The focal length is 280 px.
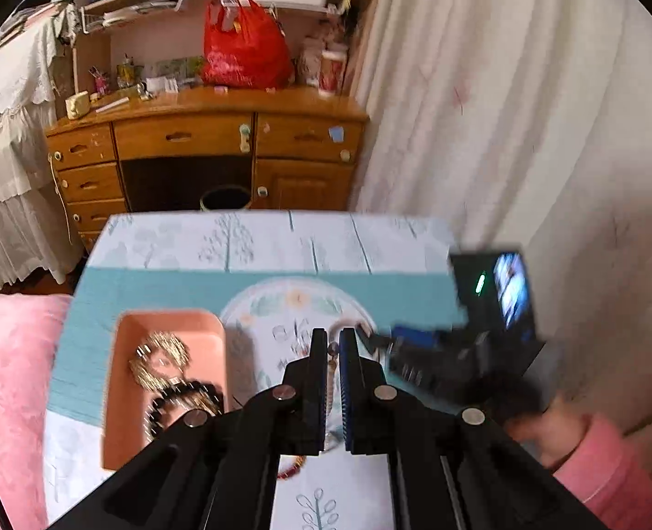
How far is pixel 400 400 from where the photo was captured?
74 mm

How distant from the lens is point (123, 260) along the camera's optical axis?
1.146 feet

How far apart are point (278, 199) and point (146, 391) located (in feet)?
2.697

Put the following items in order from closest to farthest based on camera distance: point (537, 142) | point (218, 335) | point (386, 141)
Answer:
point (218, 335)
point (537, 142)
point (386, 141)

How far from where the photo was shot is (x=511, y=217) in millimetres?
404

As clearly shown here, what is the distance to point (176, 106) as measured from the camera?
667 millimetres

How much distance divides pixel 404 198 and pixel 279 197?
48.5 cm

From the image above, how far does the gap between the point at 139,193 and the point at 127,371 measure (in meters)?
0.921

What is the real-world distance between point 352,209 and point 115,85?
124.5 cm

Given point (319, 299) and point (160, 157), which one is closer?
point (319, 299)

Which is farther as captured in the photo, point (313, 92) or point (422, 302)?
point (313, 92)

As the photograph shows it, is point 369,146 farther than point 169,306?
Yes

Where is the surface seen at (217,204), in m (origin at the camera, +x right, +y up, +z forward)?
(-0.480, 0.265, 1.168)

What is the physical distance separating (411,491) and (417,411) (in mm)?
28

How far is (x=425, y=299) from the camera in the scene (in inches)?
15.80

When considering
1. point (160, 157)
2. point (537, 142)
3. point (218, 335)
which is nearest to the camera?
point (218, 335)

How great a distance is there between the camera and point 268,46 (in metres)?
0.706

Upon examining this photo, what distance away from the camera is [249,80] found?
792mm

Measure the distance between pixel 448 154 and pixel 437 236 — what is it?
0.184 metres

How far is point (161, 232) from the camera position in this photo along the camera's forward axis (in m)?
0.403

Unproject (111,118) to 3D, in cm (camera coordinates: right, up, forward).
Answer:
(-68.3, 46.5, 61.5)

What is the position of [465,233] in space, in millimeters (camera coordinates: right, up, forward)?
(273, 62, 506)

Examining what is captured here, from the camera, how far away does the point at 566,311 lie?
27.6 cm
